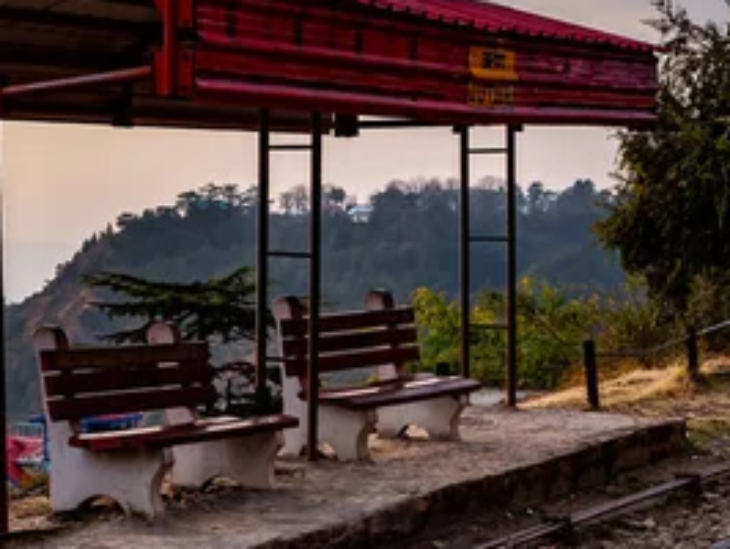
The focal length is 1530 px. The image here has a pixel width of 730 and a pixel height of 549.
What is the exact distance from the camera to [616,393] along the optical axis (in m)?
17.7

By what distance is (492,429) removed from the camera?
13378 mm

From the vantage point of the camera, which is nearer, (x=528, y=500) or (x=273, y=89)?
(x=273, y=89)

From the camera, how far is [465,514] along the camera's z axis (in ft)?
34.9

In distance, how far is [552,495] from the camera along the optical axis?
1176cm

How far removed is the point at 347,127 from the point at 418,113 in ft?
9.28

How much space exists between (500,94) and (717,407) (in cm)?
544

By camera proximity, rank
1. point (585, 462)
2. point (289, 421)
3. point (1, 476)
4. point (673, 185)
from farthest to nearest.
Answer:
point (673, 185)
point (585, 462)
point (289, 421)
point (1, 476)

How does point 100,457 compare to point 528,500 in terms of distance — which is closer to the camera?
point 100,457

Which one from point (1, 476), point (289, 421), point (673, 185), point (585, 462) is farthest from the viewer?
point (673, 185)

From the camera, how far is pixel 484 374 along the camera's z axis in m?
23.1

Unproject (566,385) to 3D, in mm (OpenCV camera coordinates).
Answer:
(2681, 1481, 20719)

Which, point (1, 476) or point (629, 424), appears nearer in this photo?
point (1, 476)

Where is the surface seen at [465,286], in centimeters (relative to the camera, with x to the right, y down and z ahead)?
(92, 11, 1435)

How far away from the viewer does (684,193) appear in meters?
23.8

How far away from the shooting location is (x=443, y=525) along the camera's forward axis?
10335mm

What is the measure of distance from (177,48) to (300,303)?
135 inches

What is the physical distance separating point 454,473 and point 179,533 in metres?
2.74

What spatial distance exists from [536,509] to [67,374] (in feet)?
12.7

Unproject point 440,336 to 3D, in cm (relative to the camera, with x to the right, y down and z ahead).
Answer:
(118, 97, 2442)

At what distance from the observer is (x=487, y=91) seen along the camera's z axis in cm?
1246

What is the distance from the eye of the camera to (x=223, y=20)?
8993mm

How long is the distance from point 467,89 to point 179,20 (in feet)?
12.9
